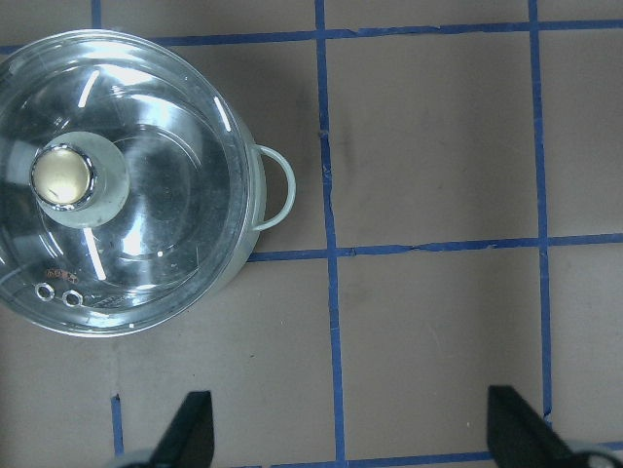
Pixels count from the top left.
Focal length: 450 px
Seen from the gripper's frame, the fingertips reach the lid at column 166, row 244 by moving 6.0in left, 0.7in up and 10.9in forward.
